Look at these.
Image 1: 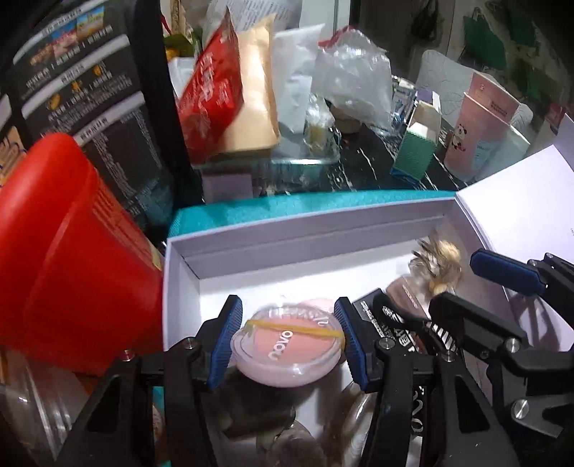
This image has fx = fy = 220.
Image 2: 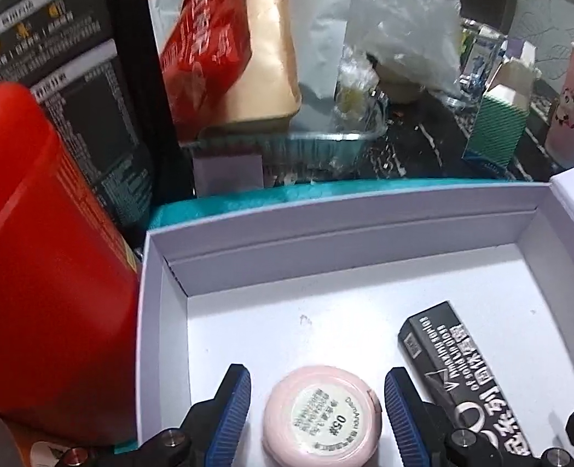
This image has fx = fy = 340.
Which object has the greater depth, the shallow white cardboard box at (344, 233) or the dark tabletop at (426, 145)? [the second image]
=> The dark tabletop.
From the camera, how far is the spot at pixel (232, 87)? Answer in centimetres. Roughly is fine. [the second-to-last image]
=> 13cm.
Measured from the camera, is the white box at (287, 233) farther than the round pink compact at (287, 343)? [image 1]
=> Yes.
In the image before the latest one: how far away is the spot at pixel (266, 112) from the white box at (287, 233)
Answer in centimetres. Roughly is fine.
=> 10cm.
